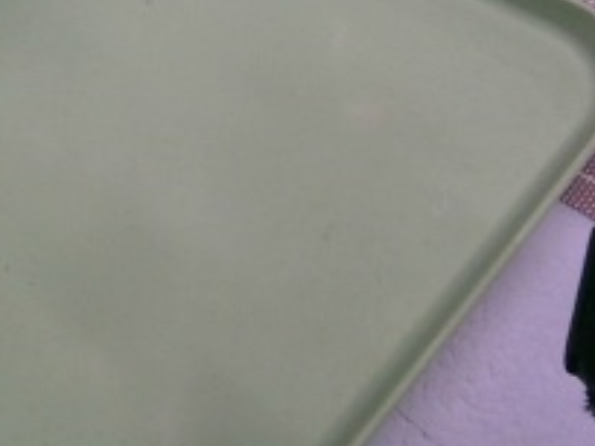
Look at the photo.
Of point <83, 290> and point <538, 118>, the one with the larger depth is point <538, 118>.
Point <549, 240> lies at a distance from point <231, 205> of about 99 millimetres.
The camera sees point <535, 412> at a depth of 185 millimetres.
Along the camera's viewing axis, point <517, 118> is 230 millimetres out.
The Euclidean distance from point <83, 290> to point <517, 118> measures 157 millimetres.
Measured point to point, point <535, 412> and point <514, 246> are 46 millimetres apart.
The z-distance from the camera to point <231, 205> is 208 millimetres.
In this image, the depth of point <549, 240> is roughly 211 millimetres.
